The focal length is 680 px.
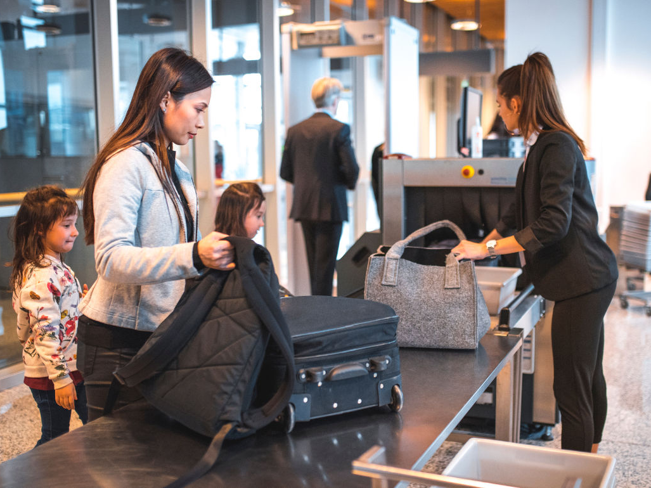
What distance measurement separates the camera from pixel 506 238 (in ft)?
6.39

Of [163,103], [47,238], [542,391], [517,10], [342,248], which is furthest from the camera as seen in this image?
[342,248]

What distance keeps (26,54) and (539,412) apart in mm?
3152

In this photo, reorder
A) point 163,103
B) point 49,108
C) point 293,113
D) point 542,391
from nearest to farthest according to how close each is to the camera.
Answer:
1. point 163,103
2. point 542,391
3. point 49,108
4. point 293,113

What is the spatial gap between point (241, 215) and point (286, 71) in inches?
108

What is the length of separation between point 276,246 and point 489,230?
3113 millimetres

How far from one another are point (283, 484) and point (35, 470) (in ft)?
1.32

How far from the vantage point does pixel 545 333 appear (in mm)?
2819

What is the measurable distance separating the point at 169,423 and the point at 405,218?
5.61ft

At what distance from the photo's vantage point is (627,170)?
6.60 meters

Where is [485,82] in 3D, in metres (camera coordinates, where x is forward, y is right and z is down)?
(15.42, 3.61, -3.65)

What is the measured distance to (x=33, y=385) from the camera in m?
2.13

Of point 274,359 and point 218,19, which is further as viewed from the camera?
point 218,19

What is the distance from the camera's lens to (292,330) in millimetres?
1231

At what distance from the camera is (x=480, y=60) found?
822 cm

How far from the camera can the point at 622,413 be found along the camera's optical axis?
3185 mm

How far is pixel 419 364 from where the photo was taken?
5.45ft

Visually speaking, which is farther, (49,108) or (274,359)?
(49,108)

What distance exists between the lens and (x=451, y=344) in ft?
5.73

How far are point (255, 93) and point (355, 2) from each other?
276cm

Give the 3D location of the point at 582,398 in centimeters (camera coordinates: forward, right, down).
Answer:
(205, 77, 47)

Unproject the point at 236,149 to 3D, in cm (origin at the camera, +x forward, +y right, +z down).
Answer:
(561, -73, -77)

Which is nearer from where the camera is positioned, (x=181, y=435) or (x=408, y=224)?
(x=181, y=435)
